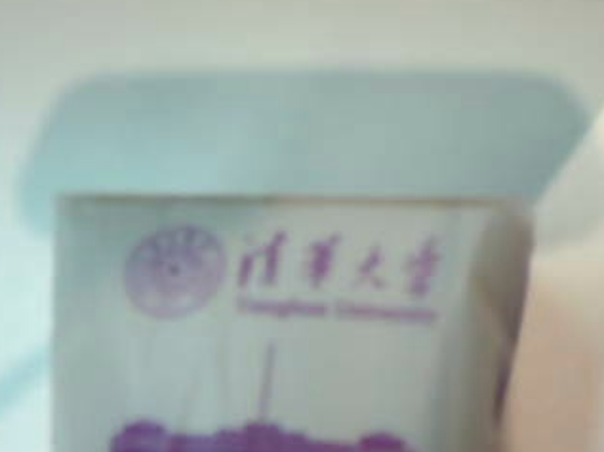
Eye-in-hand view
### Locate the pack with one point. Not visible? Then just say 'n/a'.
(273,447)

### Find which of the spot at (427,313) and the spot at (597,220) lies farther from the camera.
The spot at (597,220)

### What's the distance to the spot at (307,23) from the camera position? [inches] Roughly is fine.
5 inches

